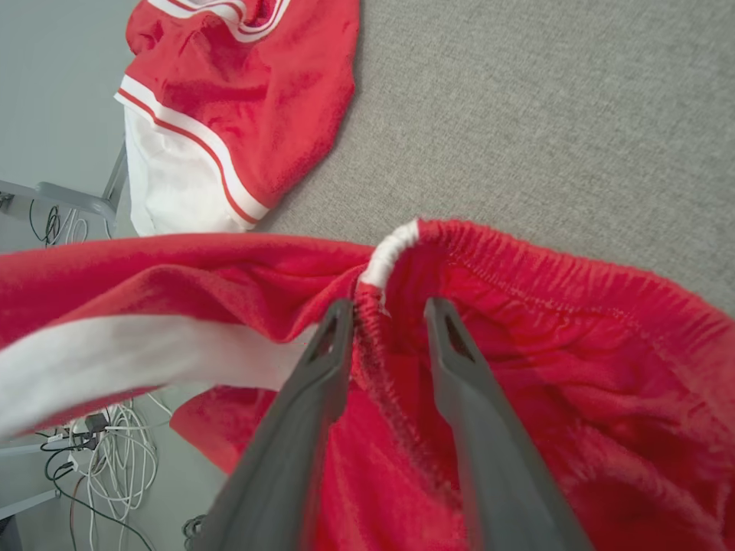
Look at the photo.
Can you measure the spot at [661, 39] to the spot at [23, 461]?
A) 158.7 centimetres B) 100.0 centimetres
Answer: A
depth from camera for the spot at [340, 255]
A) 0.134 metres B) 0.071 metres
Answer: A
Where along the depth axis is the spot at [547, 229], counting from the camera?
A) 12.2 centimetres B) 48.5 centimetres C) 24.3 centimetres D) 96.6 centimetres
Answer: A
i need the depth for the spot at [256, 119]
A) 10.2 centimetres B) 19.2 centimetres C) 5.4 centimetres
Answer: B
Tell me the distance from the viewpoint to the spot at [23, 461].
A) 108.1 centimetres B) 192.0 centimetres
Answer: A
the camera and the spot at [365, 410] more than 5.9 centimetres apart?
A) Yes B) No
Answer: A
